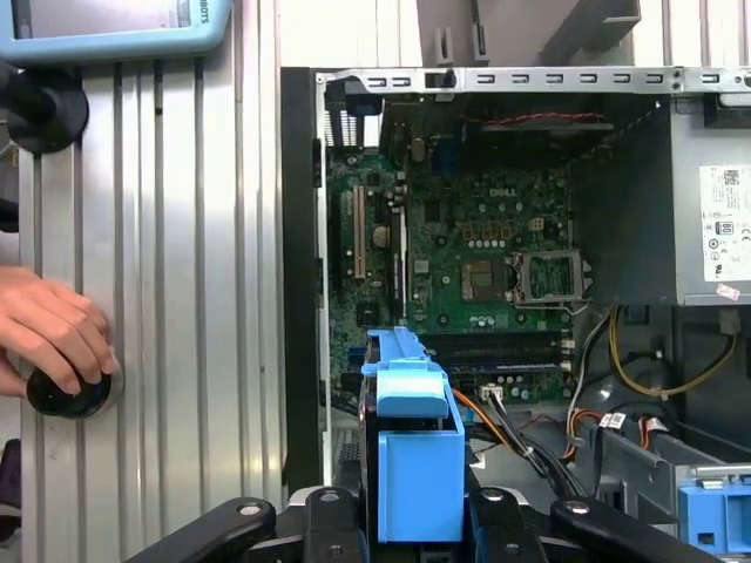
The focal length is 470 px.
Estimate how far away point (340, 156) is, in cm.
44.4
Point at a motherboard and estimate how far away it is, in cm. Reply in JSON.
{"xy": [452, 255], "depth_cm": 44.4}
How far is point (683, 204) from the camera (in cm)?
30.8
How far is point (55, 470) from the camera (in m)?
0.448
